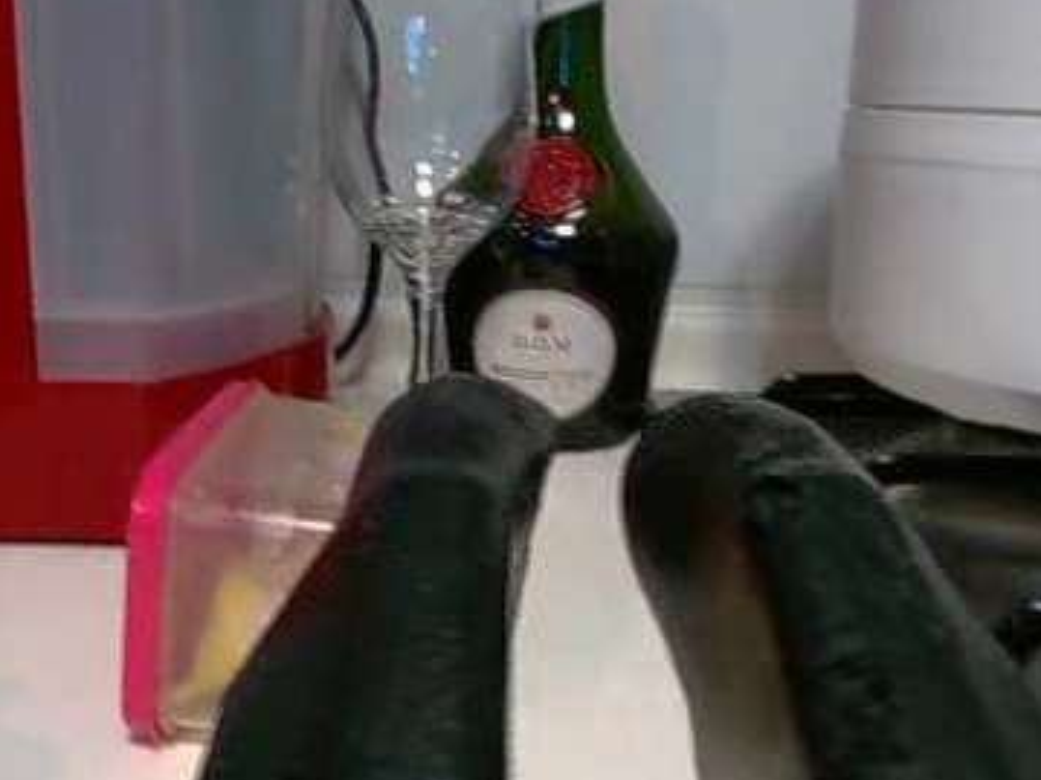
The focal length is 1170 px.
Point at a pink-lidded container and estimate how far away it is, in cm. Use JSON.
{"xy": [242, 497], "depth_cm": 24.3}
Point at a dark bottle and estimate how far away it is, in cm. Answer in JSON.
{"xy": [555, 305], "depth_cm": 44.7}
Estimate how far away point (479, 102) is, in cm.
41.1
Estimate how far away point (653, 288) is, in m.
0.463
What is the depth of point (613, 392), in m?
0.463
